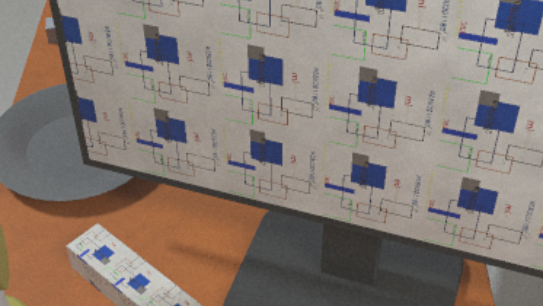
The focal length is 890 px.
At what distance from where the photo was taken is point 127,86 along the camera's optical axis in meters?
0.819

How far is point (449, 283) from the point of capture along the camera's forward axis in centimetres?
91.7

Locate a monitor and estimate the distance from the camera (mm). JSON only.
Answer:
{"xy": [411, 80], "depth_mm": 710}

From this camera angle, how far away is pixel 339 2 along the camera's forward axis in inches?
26.81

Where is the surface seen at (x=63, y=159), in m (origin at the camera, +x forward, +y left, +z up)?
(1.057, 0.250, -0.008)

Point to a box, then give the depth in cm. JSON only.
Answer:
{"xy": [150, 297], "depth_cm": 86.9}

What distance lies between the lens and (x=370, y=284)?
0.914 metres

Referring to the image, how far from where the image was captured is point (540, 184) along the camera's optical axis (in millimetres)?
738

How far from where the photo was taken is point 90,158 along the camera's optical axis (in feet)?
2.977

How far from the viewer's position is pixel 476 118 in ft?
2.343

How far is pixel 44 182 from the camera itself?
102.4 centimetres
